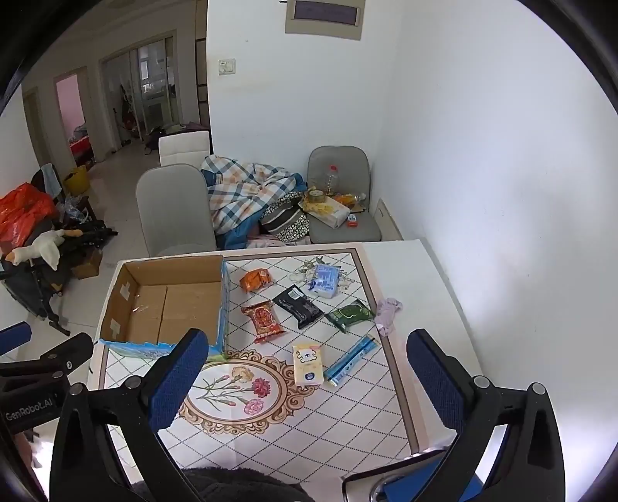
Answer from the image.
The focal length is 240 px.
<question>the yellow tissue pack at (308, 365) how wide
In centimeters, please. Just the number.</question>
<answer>6.4</answer>
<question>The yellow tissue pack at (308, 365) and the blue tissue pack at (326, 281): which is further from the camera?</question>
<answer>blue tissue pack</answer>
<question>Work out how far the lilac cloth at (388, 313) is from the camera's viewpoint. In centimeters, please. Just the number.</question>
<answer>61.4</answer>
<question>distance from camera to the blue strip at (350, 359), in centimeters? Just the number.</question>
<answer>53.5</answer>
